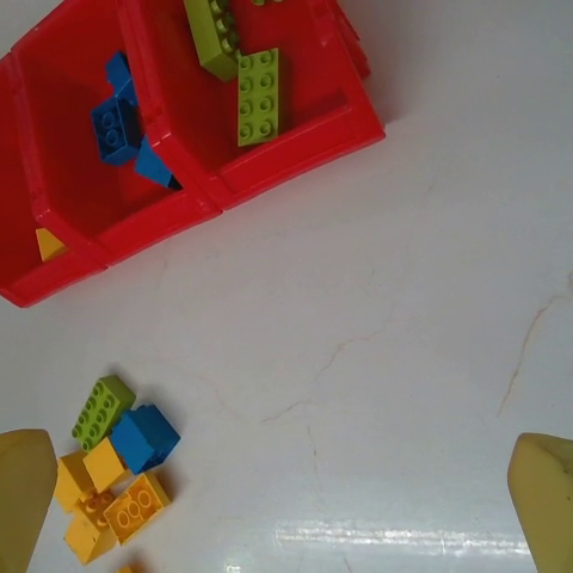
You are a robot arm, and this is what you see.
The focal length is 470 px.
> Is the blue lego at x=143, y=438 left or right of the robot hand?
Left
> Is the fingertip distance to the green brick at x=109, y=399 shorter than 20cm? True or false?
False
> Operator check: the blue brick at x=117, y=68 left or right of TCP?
Left
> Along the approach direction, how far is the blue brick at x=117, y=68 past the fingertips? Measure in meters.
0.342m
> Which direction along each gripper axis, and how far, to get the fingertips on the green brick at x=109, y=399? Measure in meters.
Left 0.144m; down 0.189m; forward 0.238m
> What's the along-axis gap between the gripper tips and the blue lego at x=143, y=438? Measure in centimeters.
19.9cm
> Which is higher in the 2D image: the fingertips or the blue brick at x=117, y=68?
The blue brick at x=117, y=68
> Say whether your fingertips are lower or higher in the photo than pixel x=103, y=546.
Higher
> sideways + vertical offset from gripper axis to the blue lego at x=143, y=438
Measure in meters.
Left 0.105m; down 0.194m
